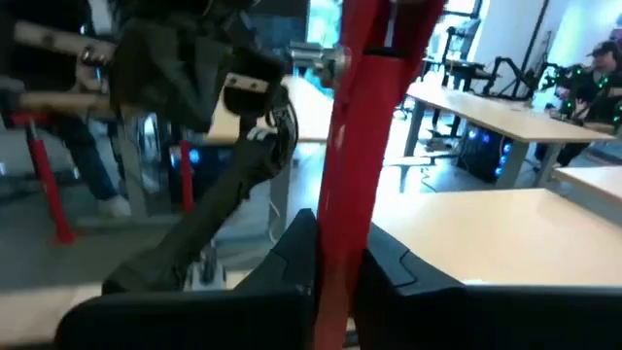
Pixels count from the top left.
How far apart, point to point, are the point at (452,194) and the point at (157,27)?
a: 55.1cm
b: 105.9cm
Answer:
b
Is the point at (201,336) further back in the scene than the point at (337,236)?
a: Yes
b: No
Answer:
b
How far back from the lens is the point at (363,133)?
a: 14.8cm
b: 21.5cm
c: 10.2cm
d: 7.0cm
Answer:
d
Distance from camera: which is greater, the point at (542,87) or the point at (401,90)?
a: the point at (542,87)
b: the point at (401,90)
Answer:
a
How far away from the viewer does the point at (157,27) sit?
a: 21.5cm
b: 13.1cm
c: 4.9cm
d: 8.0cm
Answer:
a
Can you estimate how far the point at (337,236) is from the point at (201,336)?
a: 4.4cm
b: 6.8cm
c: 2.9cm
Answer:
a
